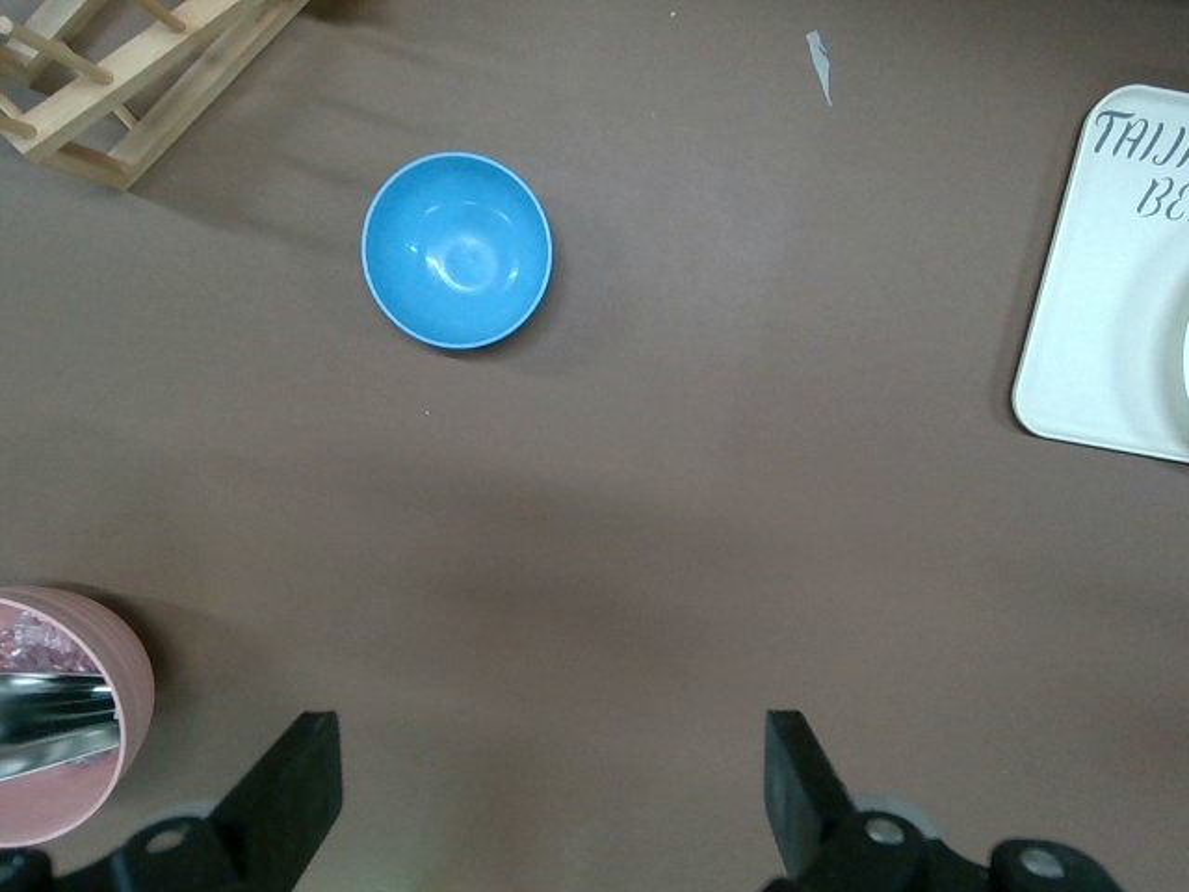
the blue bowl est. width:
134 millimeters.
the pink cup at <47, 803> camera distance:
555 millimeters.
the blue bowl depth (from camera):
543 millimeters.
